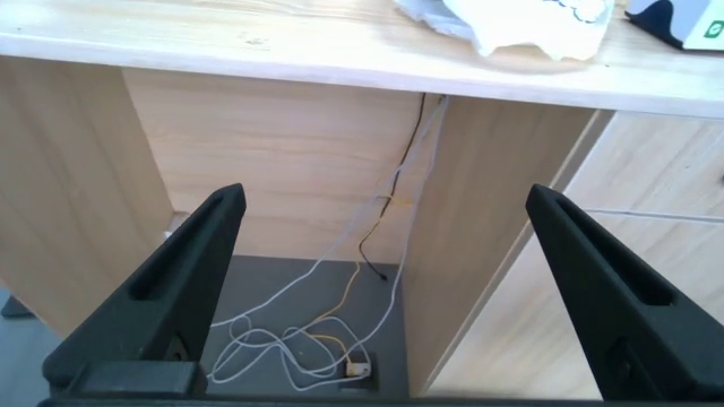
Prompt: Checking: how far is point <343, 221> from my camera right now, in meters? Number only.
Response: 1.172

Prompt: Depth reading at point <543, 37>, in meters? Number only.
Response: 0.328

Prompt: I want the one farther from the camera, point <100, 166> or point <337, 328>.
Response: point <337, 328>

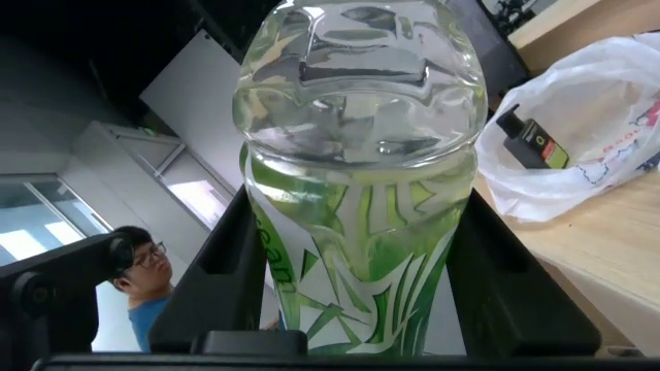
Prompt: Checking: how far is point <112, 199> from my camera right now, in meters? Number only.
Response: 2.647

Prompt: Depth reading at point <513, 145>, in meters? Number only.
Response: 0.564

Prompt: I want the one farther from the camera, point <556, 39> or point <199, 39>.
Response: point <199, 39>

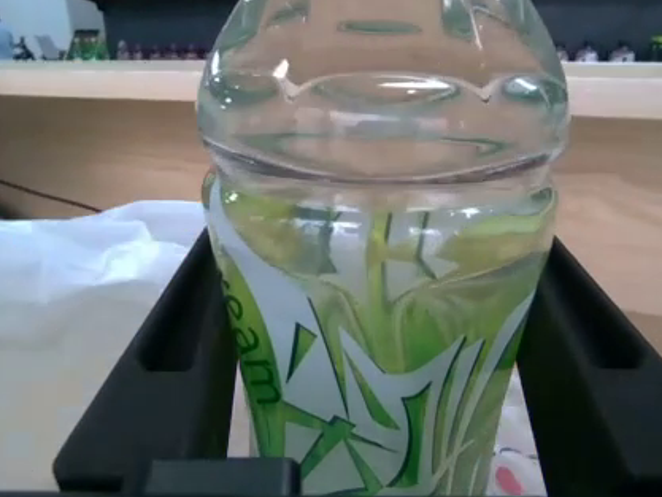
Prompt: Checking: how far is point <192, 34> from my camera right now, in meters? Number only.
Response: 1.938

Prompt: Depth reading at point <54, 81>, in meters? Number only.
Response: 0.373

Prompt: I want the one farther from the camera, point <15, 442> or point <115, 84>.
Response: point <115, 84>

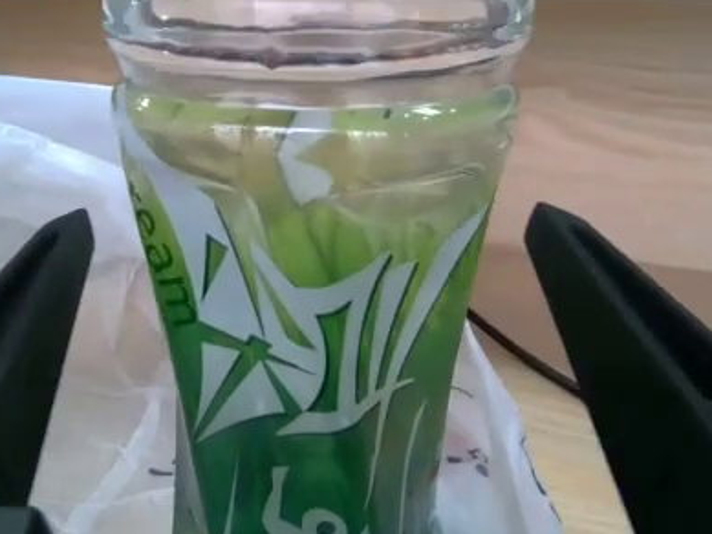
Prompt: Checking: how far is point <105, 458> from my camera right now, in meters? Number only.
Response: 0.204

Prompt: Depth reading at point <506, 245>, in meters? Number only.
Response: 0.389

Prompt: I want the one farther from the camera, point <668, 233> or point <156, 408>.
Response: point <668, 233>

